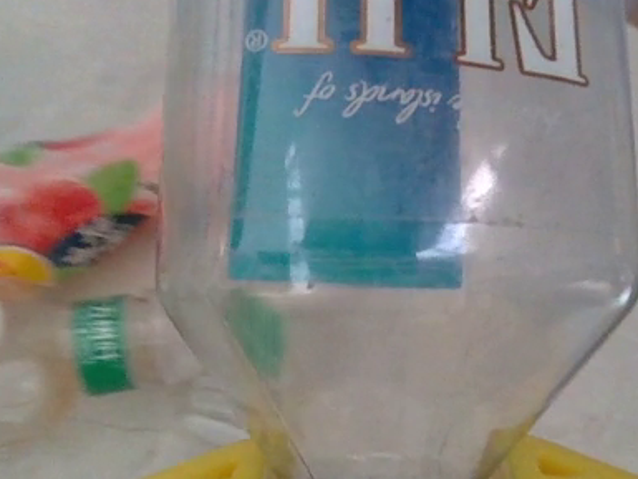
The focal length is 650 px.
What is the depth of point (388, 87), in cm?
6.6
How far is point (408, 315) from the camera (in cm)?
6.4
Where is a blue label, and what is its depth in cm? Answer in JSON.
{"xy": [347, 184], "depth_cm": 6.5}
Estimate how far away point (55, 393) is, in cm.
25.3
